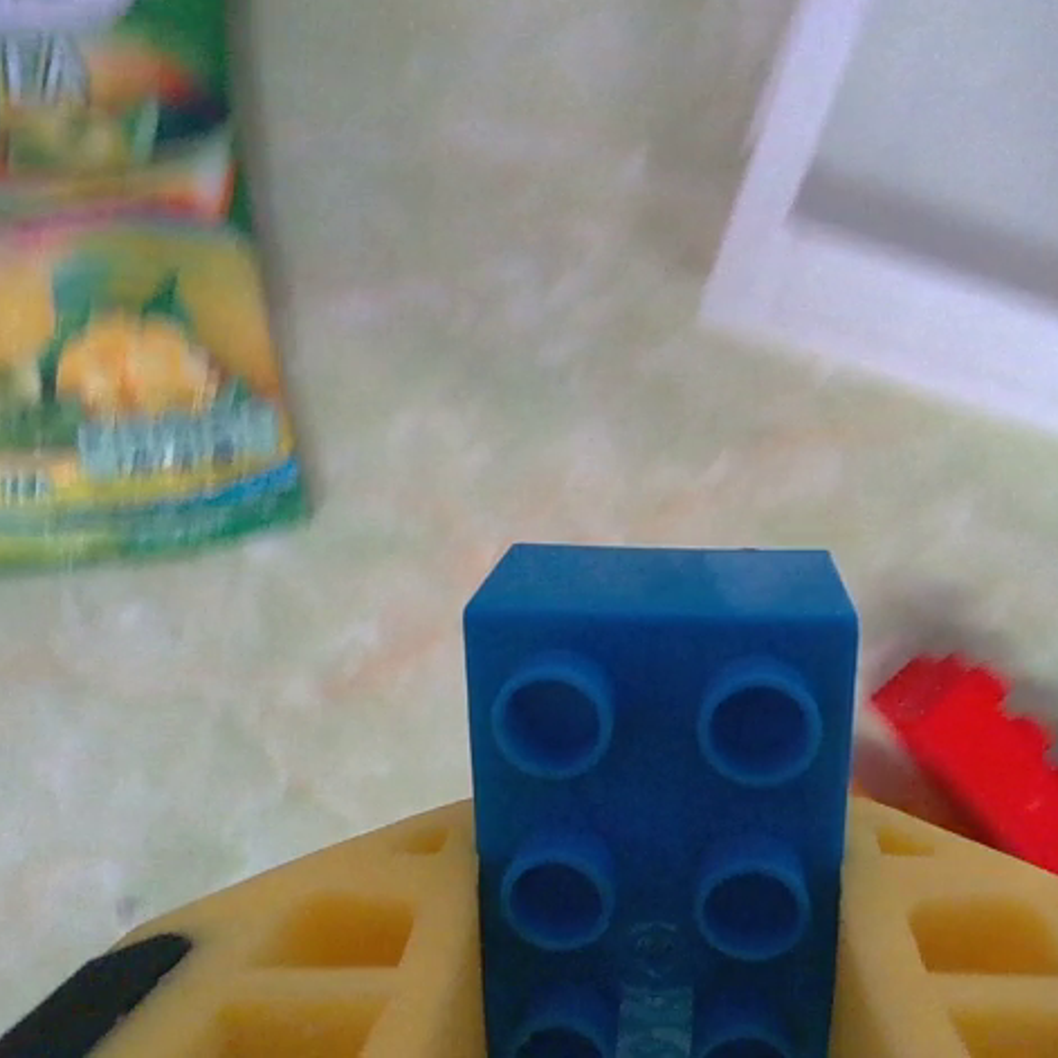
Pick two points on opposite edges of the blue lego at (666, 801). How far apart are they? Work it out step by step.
Physical size ≈ 3.1 cm
Opposite edges: (477, 801), (843, 801)
Apparent size = 843 − 477 = 366 px
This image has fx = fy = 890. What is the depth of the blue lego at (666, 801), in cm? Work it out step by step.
Distance from the camera = focal length × physical size ÷ apparent size = 890 × 3.1 ÷ 366 = 7.5 cm
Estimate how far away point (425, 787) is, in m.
0.218
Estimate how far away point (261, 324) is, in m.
0.204
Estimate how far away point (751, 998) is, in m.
0.076
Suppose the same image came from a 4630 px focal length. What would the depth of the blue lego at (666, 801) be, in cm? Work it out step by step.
Distance from the camera = focal length × physical size ÷ apparent size = 4630 × 3.1 ÷ 366 = 39.2 cm
